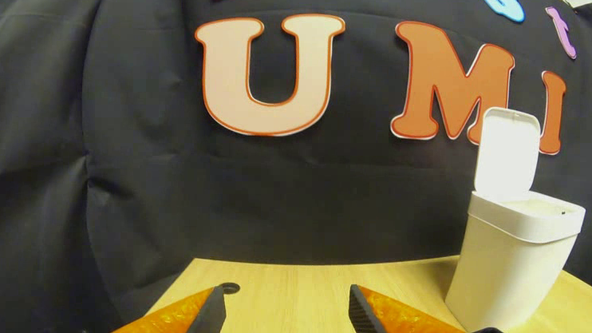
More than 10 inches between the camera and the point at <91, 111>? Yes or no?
Yes
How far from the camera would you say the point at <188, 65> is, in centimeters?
I'd say 62.6 centimeters.
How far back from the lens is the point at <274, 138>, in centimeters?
It's 60.0 centimeters away.
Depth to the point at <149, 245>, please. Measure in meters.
Roughly 0.613 meters from the viewpoint.
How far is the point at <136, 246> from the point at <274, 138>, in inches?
Close to 20.0 inches.
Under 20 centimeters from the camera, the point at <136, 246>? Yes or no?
No
